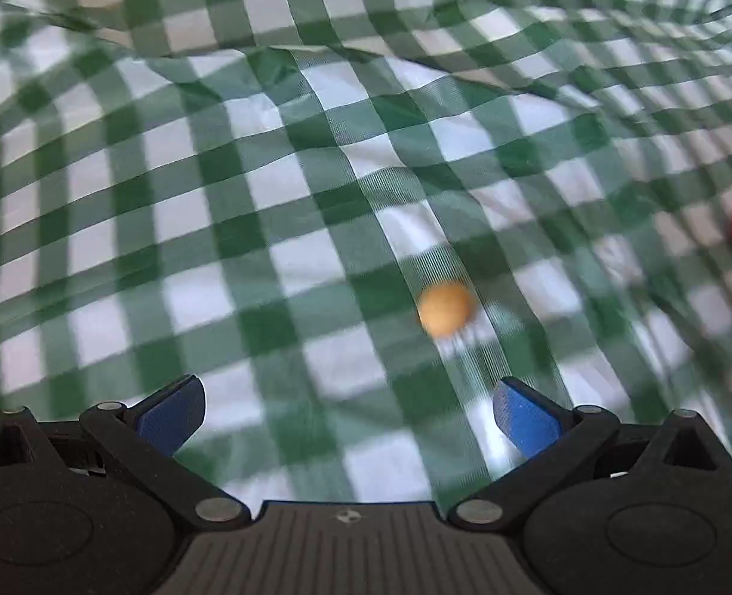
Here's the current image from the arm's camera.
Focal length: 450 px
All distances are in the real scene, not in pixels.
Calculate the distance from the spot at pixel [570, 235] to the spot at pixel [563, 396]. 0.096 m
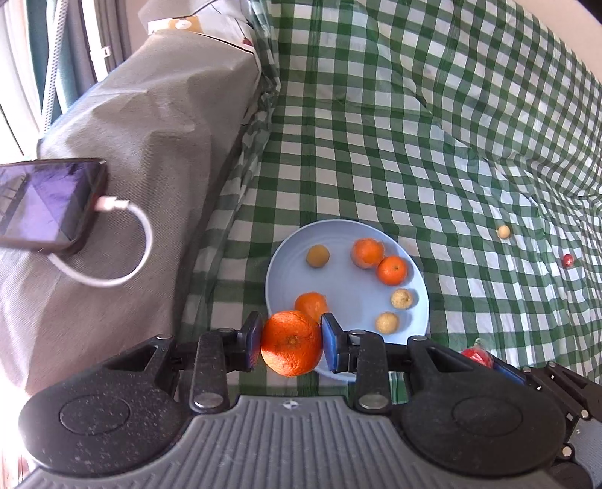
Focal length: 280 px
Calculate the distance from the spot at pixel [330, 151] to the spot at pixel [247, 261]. 0.250 m
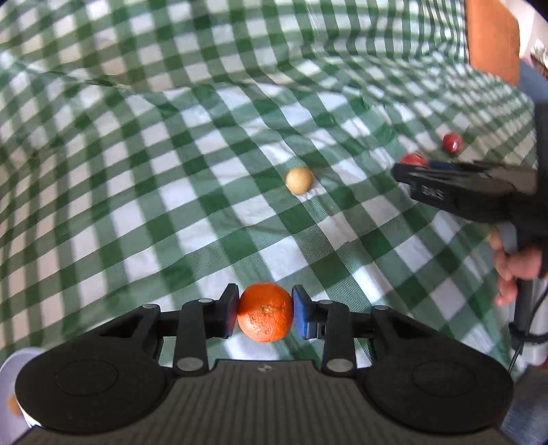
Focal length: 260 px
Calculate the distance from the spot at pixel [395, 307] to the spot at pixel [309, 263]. 0.083 m
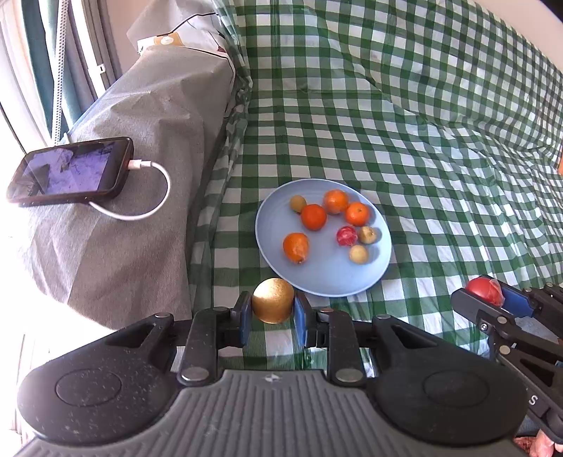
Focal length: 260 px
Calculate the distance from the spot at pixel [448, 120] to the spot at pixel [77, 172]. 0.835 m
